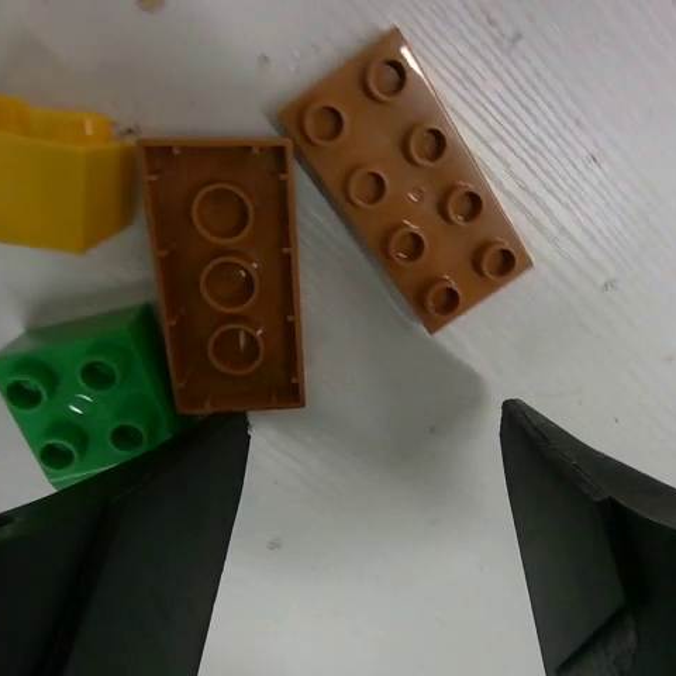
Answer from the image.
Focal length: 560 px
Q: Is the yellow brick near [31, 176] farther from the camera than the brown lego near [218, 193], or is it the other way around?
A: the brown lego
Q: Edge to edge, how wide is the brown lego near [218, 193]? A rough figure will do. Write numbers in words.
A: three centimetres
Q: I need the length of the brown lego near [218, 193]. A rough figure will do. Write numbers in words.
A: six centimetres
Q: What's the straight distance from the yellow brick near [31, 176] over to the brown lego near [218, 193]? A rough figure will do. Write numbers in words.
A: four centimetres
